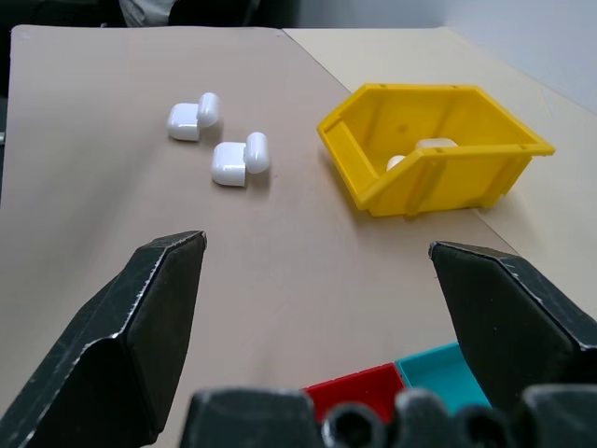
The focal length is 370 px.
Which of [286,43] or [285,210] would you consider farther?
[286,43]

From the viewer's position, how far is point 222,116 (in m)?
0.403

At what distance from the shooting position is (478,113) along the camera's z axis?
37.0cm

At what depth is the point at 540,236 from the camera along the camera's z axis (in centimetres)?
32.0

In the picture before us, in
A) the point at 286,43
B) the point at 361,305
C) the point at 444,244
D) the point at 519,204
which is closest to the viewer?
the point at 444,244

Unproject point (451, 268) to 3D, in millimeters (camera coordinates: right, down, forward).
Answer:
(40, 11, 91)

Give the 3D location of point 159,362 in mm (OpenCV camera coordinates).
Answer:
(-24, 25, 66)

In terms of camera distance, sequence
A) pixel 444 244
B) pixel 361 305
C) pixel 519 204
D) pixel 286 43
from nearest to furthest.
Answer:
pixel 444 244 < pixel 361 305 < pixel 519 204 < pixel 286 43

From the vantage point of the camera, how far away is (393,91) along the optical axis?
0.347 metres

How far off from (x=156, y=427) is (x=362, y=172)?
0.265m

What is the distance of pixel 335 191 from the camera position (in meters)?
0.335

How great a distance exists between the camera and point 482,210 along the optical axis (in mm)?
342

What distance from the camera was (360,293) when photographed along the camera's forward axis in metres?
0.257

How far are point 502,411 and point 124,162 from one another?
1.096 ft

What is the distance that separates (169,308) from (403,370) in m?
0.173

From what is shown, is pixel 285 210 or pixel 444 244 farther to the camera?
pixel 285 210

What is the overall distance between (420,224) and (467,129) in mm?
140

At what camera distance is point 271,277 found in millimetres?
257

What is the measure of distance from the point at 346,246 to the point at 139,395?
237 millimetres

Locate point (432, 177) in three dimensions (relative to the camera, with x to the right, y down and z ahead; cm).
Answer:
(11.1, -3.8, 29.3)

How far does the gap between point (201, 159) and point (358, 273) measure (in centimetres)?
18.2

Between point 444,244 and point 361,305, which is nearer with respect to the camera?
point 444,244

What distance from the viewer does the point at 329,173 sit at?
1.162 ft
